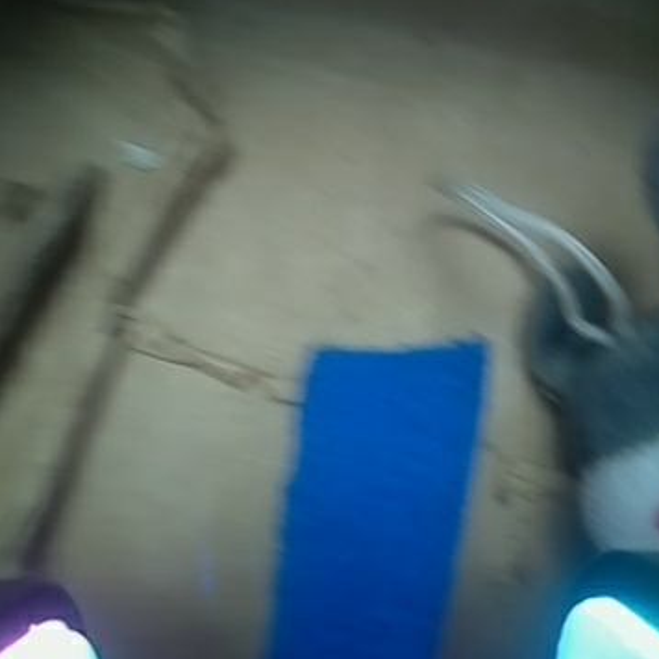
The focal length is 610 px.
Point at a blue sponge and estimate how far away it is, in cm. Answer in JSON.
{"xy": [369, 561], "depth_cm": 10.3}
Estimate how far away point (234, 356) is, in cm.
11.1
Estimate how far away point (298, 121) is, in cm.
11.5
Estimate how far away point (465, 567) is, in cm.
10.3
